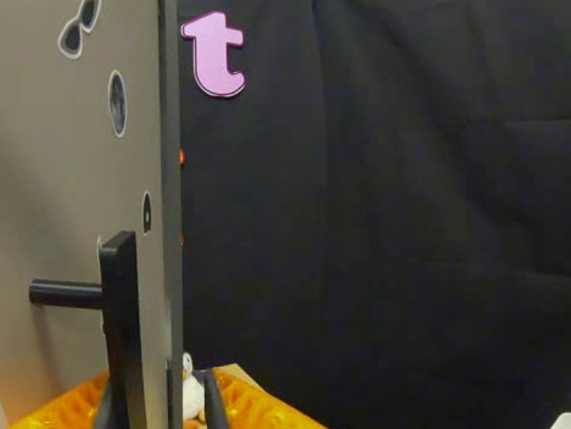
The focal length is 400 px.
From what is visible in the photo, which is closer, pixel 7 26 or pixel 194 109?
pixel 7 26

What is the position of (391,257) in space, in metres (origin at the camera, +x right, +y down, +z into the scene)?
(0.275, 0.123, 0.992)

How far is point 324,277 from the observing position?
1.11 metres

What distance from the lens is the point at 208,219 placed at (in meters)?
0.92

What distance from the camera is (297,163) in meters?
1.04

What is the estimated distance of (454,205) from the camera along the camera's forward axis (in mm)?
859

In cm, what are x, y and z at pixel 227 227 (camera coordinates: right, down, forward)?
(-13.8, 3.5, 94.8)

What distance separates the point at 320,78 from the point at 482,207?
60.0 centimetres

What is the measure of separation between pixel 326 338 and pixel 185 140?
0.76m

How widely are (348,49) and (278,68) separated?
0.24 meters

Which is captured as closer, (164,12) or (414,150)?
(164,12)

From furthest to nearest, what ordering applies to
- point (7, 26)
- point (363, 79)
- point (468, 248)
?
1. point (363, 79)
2. point (468, 248)
3. point (7, 26)

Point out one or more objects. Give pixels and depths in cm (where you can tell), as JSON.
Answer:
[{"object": "pale grey cabinet door", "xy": [20, 157]}, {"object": "booth wall", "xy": [470, 182], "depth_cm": 82.5}]

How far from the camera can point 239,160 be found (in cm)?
95.6

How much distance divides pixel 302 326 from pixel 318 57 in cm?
86.4

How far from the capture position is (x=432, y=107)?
887 mm

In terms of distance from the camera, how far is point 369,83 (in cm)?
102.7

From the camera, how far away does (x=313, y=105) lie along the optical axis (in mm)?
1071
